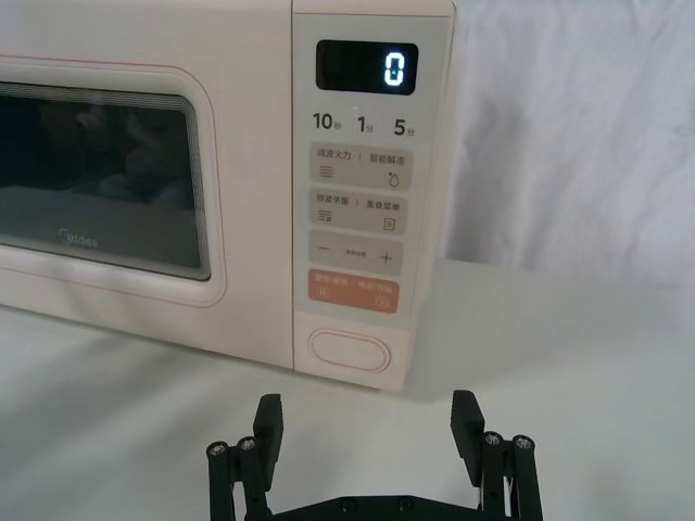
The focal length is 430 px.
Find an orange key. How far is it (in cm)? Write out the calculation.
Position in the image: (354, 291)
Edge pixels: (308, 284), (397, 298)
Apparent size = √((397 - 308)² + (298 - 284)²) = 90 px
Actual size ≈ 5.8 cm
Distance from the camera = focal length · actual size / apparent size = 430 · 5.8 / 90 = 27.7 cm
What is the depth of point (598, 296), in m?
0.46
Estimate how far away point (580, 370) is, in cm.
35.0
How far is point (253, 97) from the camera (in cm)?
23.6
